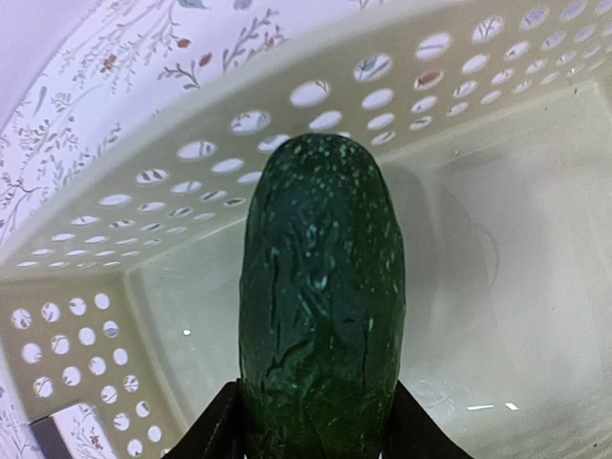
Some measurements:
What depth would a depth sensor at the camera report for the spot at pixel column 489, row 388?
114 mm
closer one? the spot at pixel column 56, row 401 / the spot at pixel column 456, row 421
the spot at pixel column 56, row 401
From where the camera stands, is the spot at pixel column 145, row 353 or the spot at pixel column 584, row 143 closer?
the spot at pixel column 584, row 143
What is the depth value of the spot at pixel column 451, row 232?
121 mm
